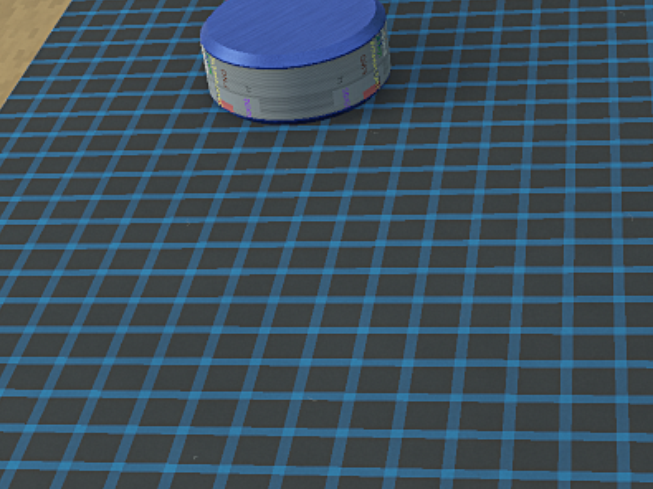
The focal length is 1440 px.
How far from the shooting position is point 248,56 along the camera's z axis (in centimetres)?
62.8

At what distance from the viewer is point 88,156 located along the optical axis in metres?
0.641

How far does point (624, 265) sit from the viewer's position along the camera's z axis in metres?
0.530

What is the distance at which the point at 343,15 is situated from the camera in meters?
0.648

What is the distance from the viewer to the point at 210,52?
0.641 metres

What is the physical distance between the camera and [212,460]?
18.44 inches

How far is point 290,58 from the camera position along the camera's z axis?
2.043 feet

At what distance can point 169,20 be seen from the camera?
0.747 m

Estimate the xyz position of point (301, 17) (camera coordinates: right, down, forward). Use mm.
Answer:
(-11, -102, 652)

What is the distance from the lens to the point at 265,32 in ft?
2.111
